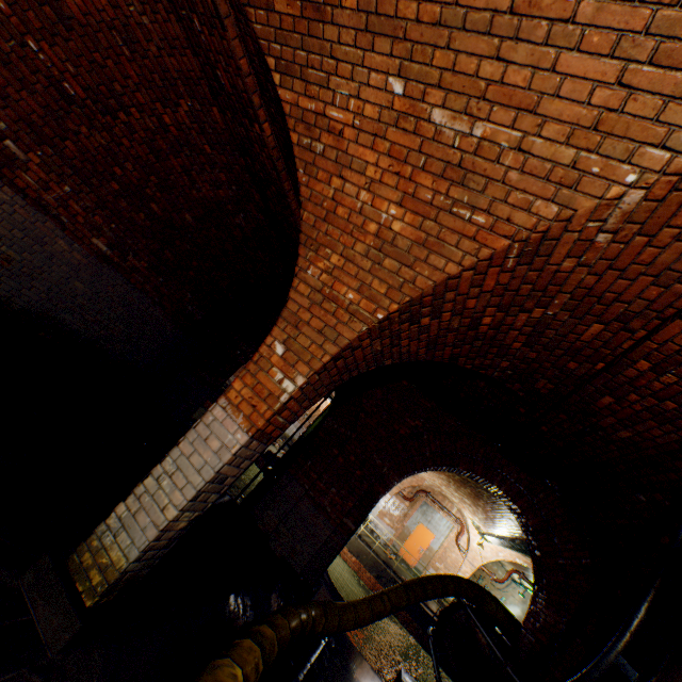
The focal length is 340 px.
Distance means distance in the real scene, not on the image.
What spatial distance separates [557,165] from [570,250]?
22.1 inches

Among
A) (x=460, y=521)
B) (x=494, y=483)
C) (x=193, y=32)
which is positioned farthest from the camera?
(x=460, y=521)

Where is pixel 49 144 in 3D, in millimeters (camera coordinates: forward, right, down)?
(4590, -3923, -2646)

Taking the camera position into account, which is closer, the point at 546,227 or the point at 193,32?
the point at 546,227

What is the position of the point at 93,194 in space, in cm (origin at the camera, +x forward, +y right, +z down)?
(527, -383, -226)

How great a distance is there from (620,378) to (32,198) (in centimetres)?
741

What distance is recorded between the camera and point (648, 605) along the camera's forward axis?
278 centimetres

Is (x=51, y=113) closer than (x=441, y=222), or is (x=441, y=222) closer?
(x=441, y=222)

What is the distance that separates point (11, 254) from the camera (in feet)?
16.4

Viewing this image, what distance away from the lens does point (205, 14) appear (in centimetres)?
317

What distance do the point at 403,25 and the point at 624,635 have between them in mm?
4764

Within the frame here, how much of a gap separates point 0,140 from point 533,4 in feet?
19.3

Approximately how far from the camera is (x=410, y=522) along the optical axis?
19453 mm

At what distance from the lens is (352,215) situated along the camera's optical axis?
2848 millimetres

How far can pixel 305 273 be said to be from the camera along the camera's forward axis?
310 centimetres

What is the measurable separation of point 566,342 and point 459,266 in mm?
1504

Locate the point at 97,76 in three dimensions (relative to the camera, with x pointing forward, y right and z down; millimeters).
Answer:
(4258, -3040, -3306)

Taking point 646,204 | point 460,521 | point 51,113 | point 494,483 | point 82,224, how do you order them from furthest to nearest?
point 460,521
point 494,483
point 82,224
point 51,113
point 646,204

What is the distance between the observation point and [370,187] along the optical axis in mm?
2703

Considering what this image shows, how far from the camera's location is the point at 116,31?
12.8ft

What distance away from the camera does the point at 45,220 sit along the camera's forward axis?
5.05m

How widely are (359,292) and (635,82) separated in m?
1.92

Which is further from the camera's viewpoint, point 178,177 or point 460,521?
point 460,521
